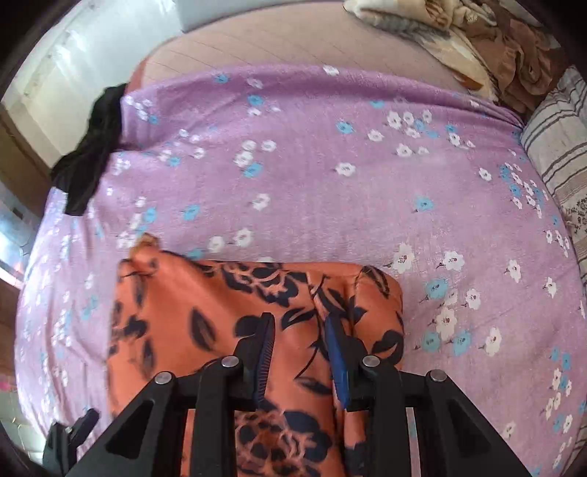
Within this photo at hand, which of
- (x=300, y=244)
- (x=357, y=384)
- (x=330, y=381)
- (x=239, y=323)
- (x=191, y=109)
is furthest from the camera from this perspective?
(x=191, y=109)

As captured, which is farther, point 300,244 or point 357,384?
point 300,244

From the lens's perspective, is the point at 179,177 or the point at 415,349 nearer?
the point at 415,349

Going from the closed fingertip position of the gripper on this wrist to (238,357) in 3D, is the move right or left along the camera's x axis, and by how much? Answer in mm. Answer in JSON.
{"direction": "left", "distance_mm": 24}

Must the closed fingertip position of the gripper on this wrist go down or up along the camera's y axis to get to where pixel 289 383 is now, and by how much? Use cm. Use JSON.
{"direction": "down", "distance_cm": 3.5}

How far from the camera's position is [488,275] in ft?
0.49

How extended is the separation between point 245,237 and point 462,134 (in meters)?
0.33

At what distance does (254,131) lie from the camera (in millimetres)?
264

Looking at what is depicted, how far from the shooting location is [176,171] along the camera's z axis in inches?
10.28

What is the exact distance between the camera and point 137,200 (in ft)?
0.85

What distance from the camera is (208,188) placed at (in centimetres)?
23.9

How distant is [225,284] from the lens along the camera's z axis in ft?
0.49

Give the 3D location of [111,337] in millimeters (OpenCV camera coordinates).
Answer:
(-152, 64, 128)

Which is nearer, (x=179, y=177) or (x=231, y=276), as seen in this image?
(x=231, y=276)

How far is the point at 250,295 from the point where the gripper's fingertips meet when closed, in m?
0.04

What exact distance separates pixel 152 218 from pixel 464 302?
0.34m

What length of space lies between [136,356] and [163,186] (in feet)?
0.74

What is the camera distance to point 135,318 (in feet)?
0.46

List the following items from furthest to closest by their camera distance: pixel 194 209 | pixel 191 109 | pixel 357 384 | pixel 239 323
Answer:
pixel 191 109
pixel 194 209
pixel 239 323
pixel 357 384

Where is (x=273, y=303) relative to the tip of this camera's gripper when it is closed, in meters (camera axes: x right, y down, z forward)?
(-0.016, -0.008, 0.010)

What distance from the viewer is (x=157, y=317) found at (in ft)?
0.48

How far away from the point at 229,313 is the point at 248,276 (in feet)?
0.10

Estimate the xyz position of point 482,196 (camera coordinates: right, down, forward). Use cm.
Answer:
(20.6, -6.9, 18.1)

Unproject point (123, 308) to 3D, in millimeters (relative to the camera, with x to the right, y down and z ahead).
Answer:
(-145, 41, 144)

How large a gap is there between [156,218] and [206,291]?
0.538 feet

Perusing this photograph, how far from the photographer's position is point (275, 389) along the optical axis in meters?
0.12

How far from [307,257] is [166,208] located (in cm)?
19.0
